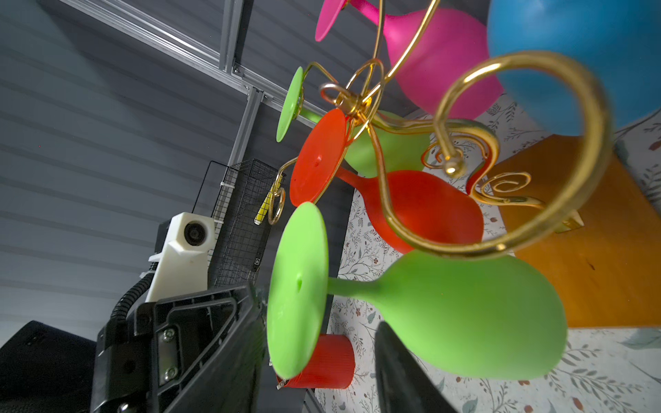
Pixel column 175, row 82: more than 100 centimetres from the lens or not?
no
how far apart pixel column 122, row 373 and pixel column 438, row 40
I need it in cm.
30.6
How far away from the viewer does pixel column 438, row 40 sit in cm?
18.8
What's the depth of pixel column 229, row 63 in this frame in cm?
57.9
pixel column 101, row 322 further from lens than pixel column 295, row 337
yes
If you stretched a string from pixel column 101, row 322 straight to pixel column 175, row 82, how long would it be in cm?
53.7
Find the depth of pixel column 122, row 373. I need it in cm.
13.3
